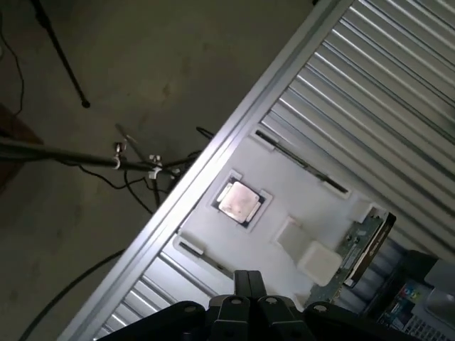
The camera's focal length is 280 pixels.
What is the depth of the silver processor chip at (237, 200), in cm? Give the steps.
Actual span ≈ 4.9 cm
Opposite edges: (222, 191), (254, 212)
Apparent span = √((254 − 222)² + (212 − 191)²) = 38 px
Distance = focal length × actual span ÷ apparent span = 280 × 4.9 ÷ 38 = 36.1 cm
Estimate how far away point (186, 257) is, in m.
0.37
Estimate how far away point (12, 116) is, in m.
1.23
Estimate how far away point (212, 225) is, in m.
0.36
